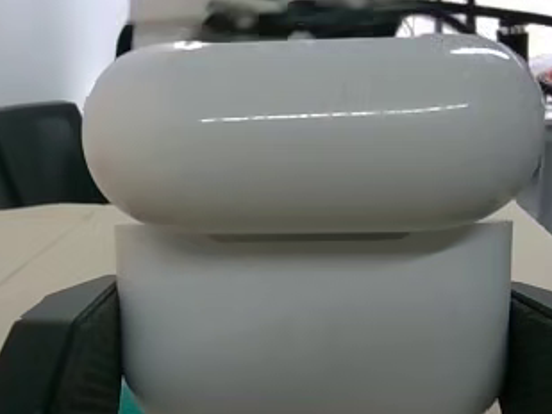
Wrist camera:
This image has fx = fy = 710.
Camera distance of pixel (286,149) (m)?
0.078 m
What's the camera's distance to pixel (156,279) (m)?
0.087 m
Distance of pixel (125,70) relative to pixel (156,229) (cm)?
1.9 cm
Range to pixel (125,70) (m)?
0.084 m
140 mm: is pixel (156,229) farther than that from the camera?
No
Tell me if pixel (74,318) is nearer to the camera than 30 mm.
No
